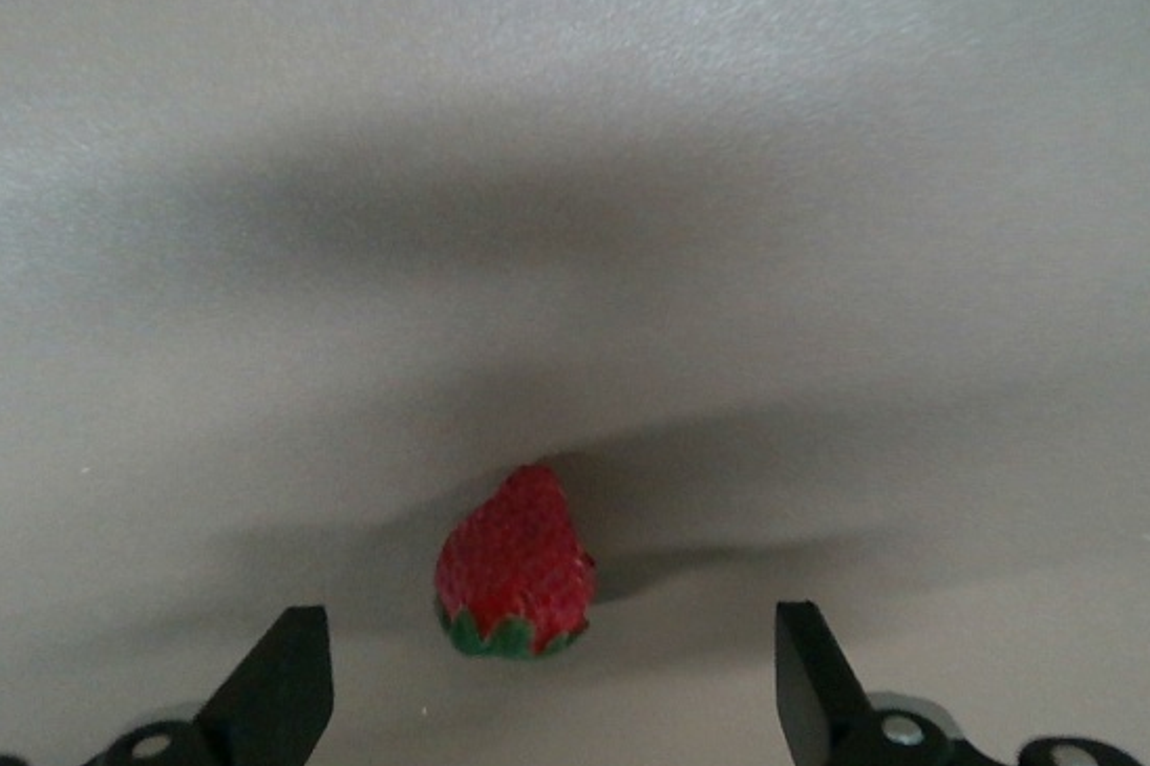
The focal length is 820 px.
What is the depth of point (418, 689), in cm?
18.4
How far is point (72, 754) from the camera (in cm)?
19.1
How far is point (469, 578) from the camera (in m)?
0.161
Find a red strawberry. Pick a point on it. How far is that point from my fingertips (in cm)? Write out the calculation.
Where the fingertips would meet: pixel (554, 626), depth ≈ 16.4 cm
Red strawberry: pixel (515, 584), depth ≈ 15.9 cm
Forward = object depth − fingertip depth = 15.9 − 16.4 = -0.5 cm
Right of the fingertips ≈ -0.7 cm
Down from the fingertips ≈ -1.0 cm
Distance = √(forward² + right² + down²) = √((-0.5)² + (-0.7)² + (-1.0)²) = 1.3 cm
